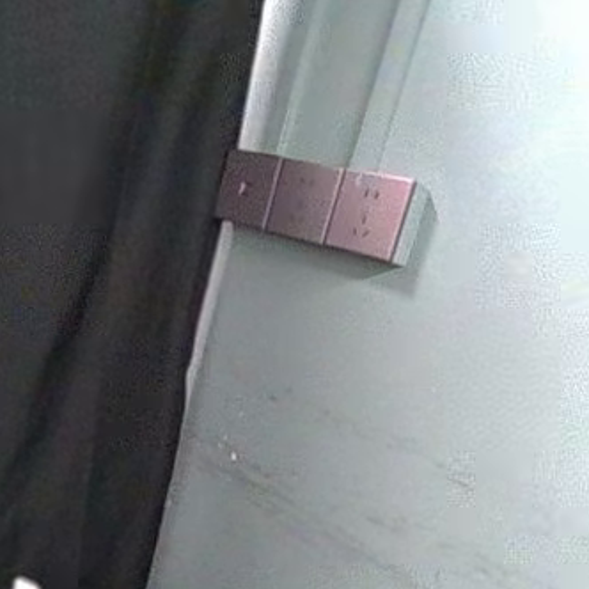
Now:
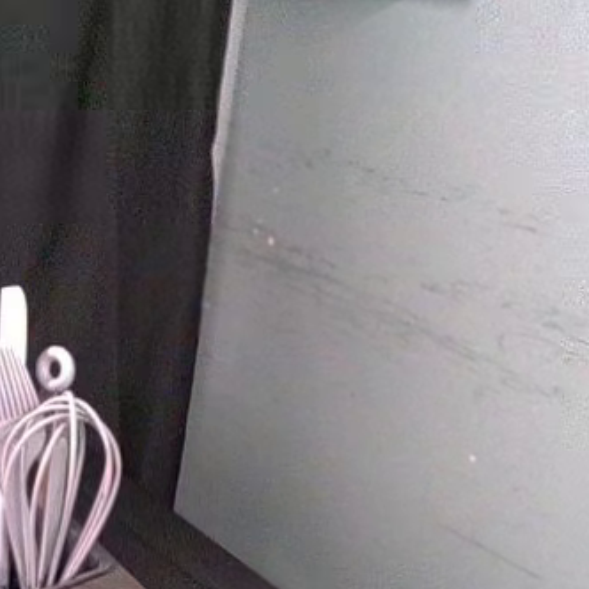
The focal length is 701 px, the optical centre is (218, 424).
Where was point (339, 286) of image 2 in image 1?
[294, 506]
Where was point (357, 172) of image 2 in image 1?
[314, 411]
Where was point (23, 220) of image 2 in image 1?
[9, 422]
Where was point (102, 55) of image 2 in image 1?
[98, 290]
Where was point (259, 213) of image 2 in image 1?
[225, 431]
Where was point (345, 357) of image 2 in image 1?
[296, 571]
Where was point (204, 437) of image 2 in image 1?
out of view
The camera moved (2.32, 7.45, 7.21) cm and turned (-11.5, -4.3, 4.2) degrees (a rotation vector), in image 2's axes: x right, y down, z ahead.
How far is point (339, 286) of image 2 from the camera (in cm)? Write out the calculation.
Match in image 1: (294, 506)
Lens distortion: small
With the camera's turn undone = (294, 506) rotated by (11.5, 4.3, -4.2) degrees = (348, 357)
Disparity in y = 357 - 286 = 71 px
Pixels from centre = 357 - 424 = -67 px
Depth = (focal length · move down - pixels from centre · move ahead) / disparity = (701 · 7.45 - (-67) · 7.21) / 71 = (5222.45 - (-483.07)) / 71 = 5705.52 / 71 = 80.4 cm
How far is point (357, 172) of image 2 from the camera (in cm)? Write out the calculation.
Match in image 1: (314, 411)
Lens distortion: small
With the camera's turn undone = (314, 411) rotated by (11.5, 4.3, -4.2) degrees = (365, 257)
Disparity in y = 257 - 172 = 85 px
Pixels from centre = 257 - 424 = -167 px
Depth = (focal length · move down - pixels from centre · move ahead) / disparity = (701 · 7.45 - (-167) · 7.21) / 85 = (5222.45 - (-1204.07)) / 85 = 6426.52 / 85 = 75.6 cm
